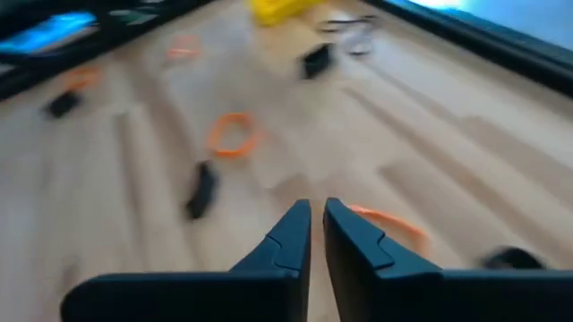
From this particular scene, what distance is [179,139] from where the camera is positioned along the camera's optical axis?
0.347 metres

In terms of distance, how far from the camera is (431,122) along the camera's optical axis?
0.918 ft

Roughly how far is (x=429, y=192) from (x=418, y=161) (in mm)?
32

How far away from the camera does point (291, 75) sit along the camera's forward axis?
373 millimetres

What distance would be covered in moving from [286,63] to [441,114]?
0.207 metres

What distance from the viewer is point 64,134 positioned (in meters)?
0.409

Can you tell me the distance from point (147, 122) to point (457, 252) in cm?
37.5

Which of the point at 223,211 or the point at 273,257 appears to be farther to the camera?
the point at 223,211

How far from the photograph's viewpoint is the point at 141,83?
17.58 inches

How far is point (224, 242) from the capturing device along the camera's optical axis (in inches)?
9.92

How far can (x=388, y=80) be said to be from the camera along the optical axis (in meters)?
0.328

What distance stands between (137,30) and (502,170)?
62.1cm

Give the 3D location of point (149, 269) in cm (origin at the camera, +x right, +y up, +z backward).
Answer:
(-12.5, -9.5, -25.2)

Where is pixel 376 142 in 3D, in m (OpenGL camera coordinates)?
(0.081, 0.018, -0.280)

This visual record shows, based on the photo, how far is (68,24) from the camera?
577 millimetres

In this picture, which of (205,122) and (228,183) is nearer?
(228,183)
